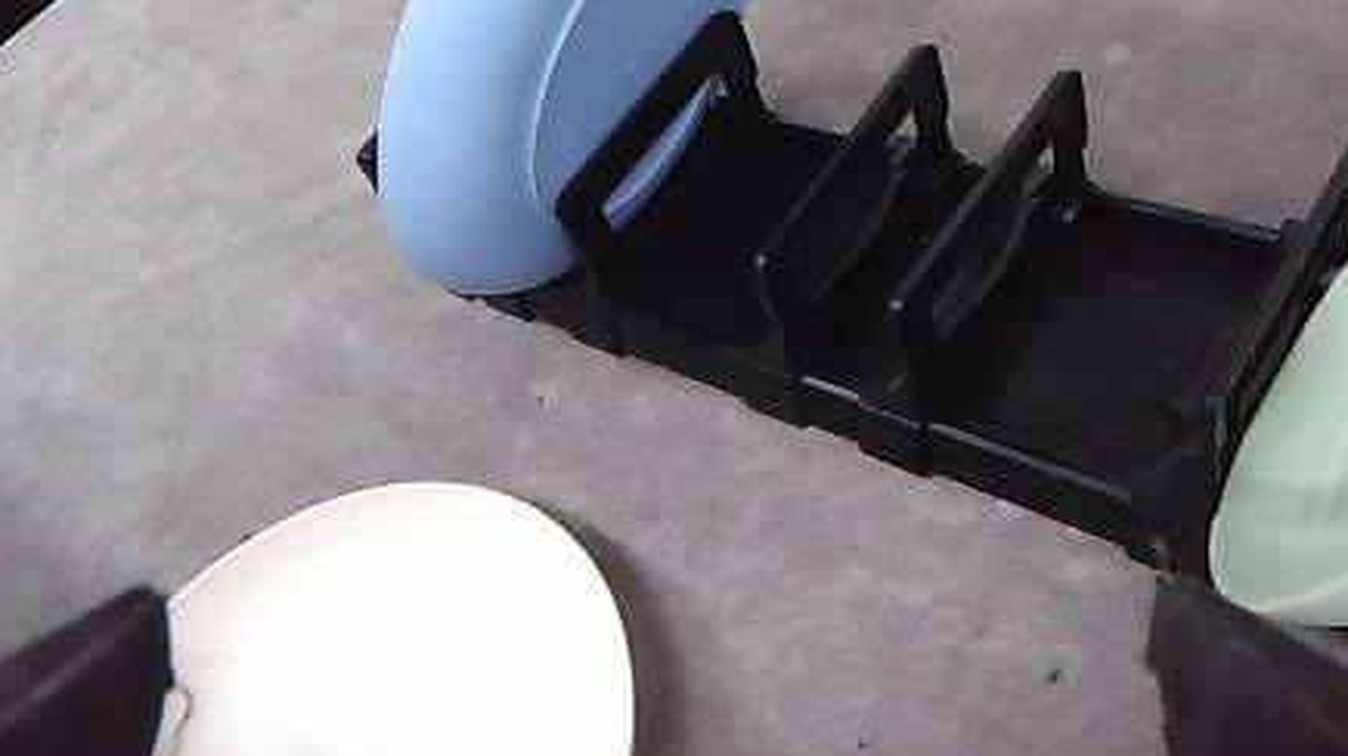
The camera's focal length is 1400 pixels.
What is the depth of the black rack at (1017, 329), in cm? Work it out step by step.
Physical size ≈ 22.5 cm
Edges: (643, 100), (1283, 352)
Size in the image = √((1283 − 643)² + (352 − 100)²) = 688 px
Depth = focal length × physical size / size in the image = 1400 × 22.5 / 688 = 45.8 cm
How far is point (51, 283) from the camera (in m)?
0.683
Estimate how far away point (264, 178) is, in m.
0.680
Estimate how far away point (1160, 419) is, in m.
0.417
